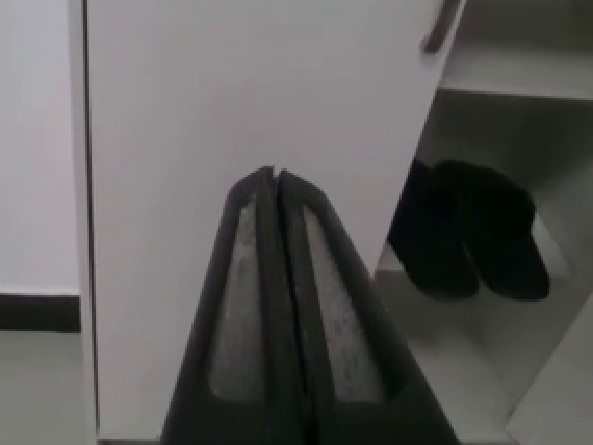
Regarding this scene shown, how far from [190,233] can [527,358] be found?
500mm

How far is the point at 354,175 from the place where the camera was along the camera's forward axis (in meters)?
0.547

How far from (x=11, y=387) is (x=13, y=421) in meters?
0.055

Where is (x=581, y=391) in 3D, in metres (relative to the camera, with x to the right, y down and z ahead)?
(0.301, 0.182, 0.763)

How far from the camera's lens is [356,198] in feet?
1.846

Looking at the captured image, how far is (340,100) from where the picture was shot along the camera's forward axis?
1.637 feet

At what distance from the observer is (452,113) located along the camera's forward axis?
88.7 centimetres

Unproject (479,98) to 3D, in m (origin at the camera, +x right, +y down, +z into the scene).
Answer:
(0.222, -0.154, 0.872)

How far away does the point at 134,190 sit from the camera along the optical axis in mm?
513

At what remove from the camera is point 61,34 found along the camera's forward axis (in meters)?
0.732

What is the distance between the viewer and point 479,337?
0.979 m

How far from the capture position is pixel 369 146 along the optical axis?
53.1 cm

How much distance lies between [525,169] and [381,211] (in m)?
0.384

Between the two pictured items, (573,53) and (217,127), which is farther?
(573,53)

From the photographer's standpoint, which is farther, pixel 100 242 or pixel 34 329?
pixel 34 329

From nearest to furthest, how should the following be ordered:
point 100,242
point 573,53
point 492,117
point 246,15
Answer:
point 246,15 < point 100,242 < point 573,53 < point 492,117

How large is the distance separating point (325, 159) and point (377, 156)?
0.041 m

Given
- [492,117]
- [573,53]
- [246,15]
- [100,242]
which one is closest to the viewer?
[246,15]

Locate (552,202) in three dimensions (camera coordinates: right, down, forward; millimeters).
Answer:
(292, -23, 824)

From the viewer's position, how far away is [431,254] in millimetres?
741

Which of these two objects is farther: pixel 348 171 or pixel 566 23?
pixel 566 23

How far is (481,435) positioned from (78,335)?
0.593 meters

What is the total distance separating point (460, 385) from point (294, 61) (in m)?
0.592
